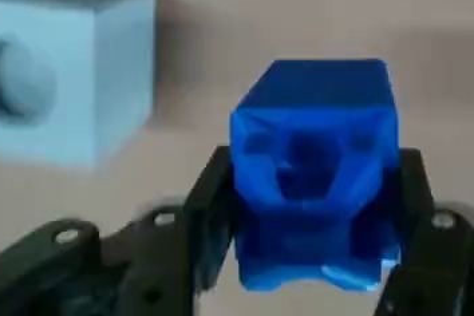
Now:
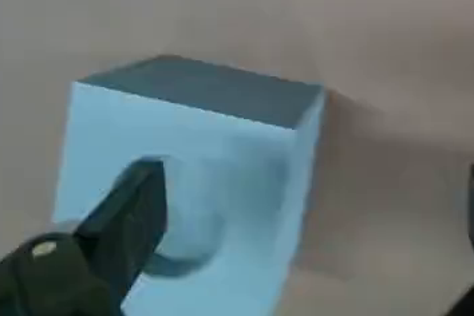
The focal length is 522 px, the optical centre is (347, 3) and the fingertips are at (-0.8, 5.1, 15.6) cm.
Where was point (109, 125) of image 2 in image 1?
out of view
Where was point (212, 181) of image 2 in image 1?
[43, 56]
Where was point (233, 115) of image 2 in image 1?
[49, 6]
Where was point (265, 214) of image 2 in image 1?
[84, 74]
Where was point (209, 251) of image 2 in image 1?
[48, 104]
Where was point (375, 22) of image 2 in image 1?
out of view
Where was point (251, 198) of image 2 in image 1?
[72, 64]
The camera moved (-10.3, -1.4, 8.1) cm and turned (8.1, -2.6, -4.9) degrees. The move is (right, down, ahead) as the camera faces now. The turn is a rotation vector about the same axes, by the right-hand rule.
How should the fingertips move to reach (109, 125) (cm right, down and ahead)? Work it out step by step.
Match in image 1: out of view, so can't triangulate
Depth by eye ≈ 20.0 cm
Right of the camera = (x − centre x) × depth / focal length = (109 − 347) × 20.0 / 522 = -9.1 cm
Down from the camera = (y − centre y) × depth / focal length = (125 − 3) × 20.0 / 522 = 4.7 cm
From the fingertips = (right, down, depth) − fingertips = (-9.1, 4.7, 20.0) − (-0.8, 5.1, 15.6) = (-8.3, -0.4, 4.4) cm
Would the fingertips close on that exact spot? no
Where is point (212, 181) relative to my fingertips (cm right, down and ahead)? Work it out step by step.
Match in image 1: (43, 56)
Lens distortion: small
Without the rotation = (43, 56) rotated by (-8.1, 2.6, 4.9) degrees = (62, 104)
Parallax in x = 62 − 212 = -150 px
Pixels from centre = 62 − 347 = -285 px
Depth = (focal length × move right − pixels from centre × move ahead) / parallax = (522 × (-10.3) − (-285) × 8.1) / (-150) = (-5376.6 − (-2308.5)) / (-150) = -3068.1 / (-150) = 20.5 cm
Right of the camera = (x − centre x) × depth / focal length = (212 − 347) × 20.5 / 522 = -5.3 cm
Down from the camera = (y − centre y) × depth / focal length = (181 − 3) × 20.5 / 522 = 7.0 cm
From the fingertips = (right, down, depth) − fingertips = (-5.3, 7.0, 20.5) − (-0.8, 5.1, 15.6) = (-4.5, 1.9, 4.9) cm
Would the fingertips close on that exact spot? no
